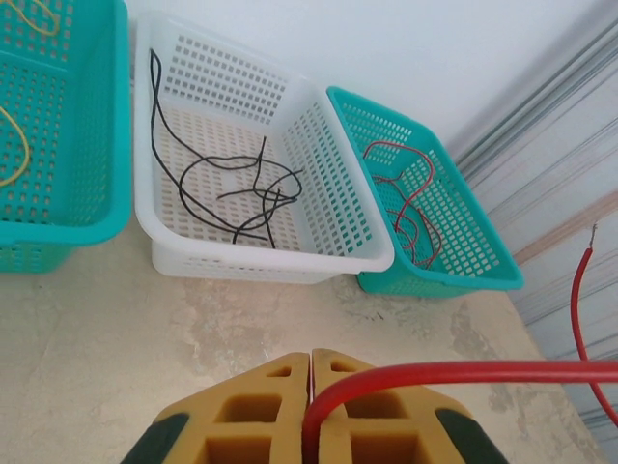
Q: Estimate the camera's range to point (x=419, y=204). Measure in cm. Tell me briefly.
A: Around 69.7 centimeters.
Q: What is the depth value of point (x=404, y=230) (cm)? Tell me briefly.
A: About 64.8 centimeters.
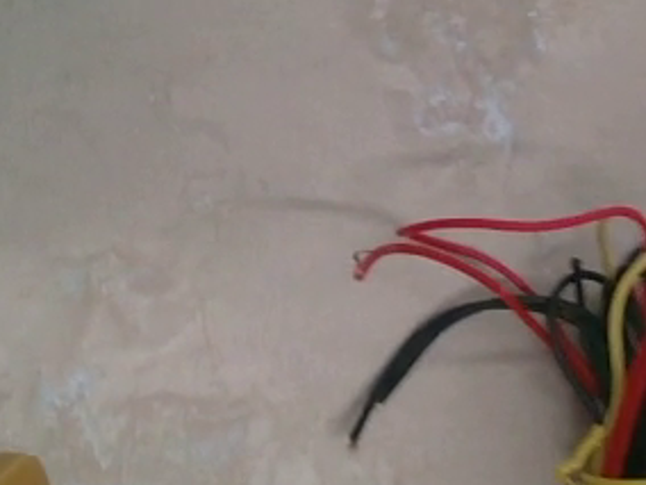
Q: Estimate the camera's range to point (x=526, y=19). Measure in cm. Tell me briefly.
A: Around 34.0 centimeters.
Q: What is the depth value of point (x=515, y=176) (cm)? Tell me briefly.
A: About 32.4 centimeters.
